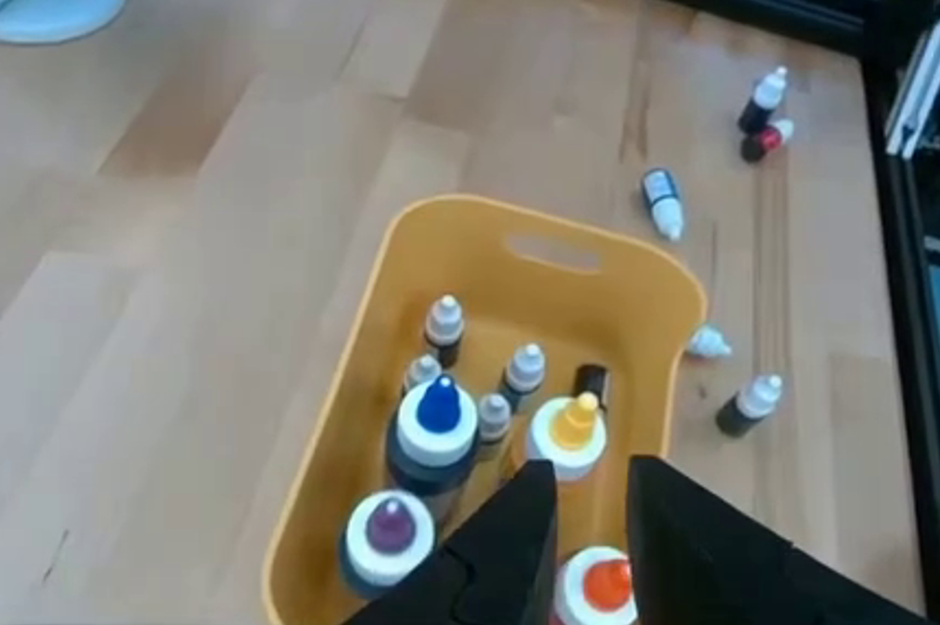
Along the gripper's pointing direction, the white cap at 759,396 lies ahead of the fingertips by 226 millimeters.
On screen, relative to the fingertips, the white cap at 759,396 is higher.
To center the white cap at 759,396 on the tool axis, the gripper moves 107 millimeters to the right and 76 millimeters down.
